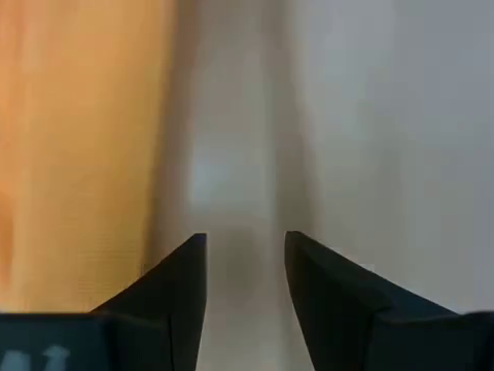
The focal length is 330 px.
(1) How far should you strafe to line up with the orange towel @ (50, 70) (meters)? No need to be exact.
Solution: Left 0.08 m.
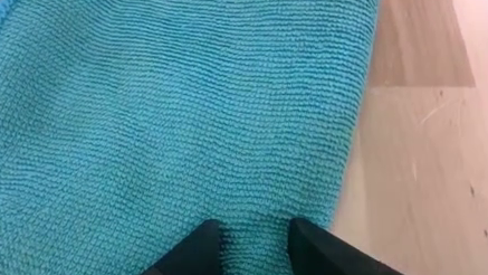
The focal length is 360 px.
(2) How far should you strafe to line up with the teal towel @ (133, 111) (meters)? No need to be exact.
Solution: Left 0.04 m.
